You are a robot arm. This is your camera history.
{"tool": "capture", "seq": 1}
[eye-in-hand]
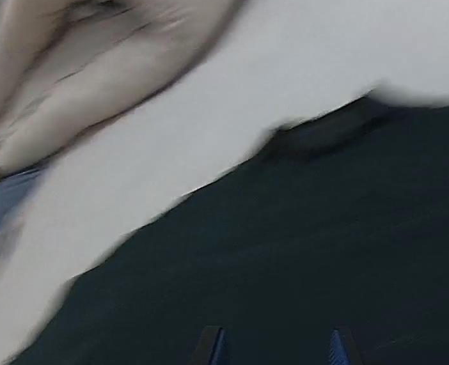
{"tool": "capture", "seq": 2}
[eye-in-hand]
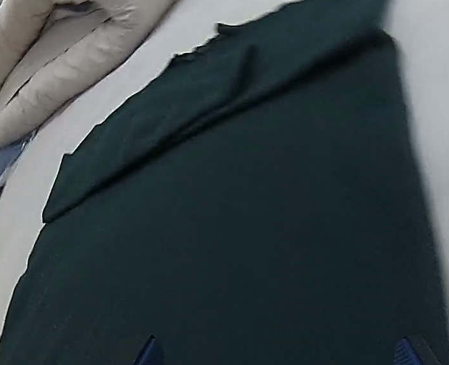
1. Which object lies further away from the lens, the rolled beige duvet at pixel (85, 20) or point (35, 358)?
The rolled beige duvet at pixel (85, 20)
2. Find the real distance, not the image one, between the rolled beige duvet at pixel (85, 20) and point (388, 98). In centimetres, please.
100.6 centimetres
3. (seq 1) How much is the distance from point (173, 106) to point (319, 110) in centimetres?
32.5 centimetres
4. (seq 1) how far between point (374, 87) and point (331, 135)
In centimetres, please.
6.6 centimetres
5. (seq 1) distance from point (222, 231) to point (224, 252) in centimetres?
2.4 centimetres
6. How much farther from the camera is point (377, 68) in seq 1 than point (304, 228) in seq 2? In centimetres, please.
10.6 centimetres
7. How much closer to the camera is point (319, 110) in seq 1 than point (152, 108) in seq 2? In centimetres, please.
17.5 centimetres
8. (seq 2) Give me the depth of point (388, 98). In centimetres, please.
27.6 centimetres
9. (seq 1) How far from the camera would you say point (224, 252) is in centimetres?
30.7 centimetres
